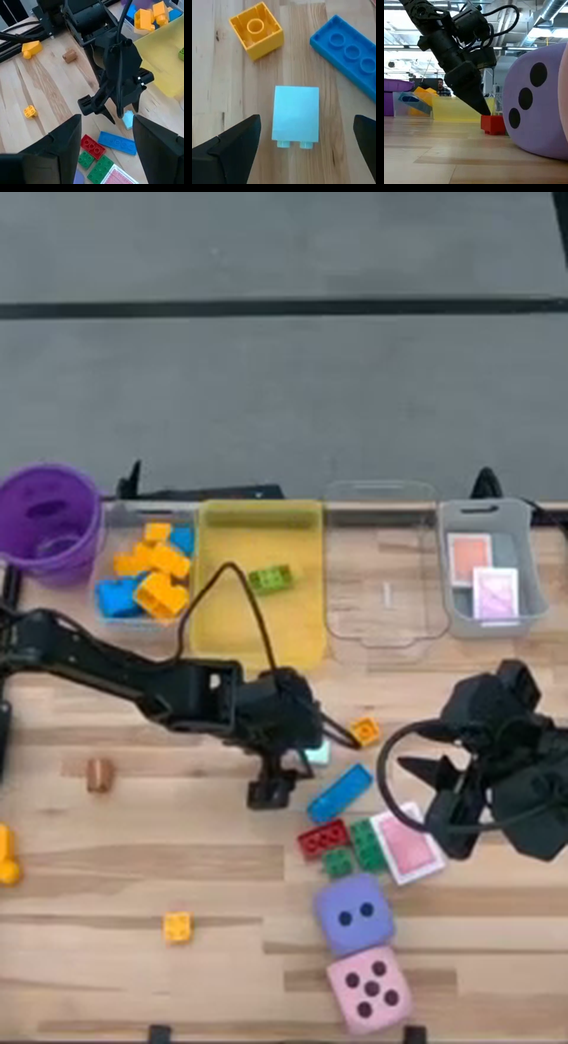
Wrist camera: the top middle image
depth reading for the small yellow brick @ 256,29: 5.2 in
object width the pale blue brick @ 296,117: 1.3 in
